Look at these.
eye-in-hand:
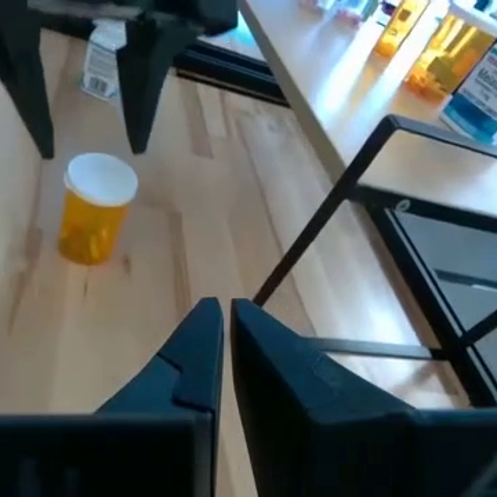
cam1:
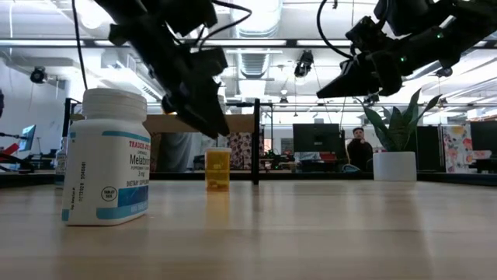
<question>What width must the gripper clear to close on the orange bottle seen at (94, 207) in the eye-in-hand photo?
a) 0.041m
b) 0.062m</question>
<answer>a) 0.041m</answer>
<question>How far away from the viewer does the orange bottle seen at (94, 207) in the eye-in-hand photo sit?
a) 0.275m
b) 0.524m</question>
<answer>a) 0.275m</answer>
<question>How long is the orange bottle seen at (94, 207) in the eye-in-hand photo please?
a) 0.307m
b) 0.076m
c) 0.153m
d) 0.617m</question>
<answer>b) 0.076m</answer>
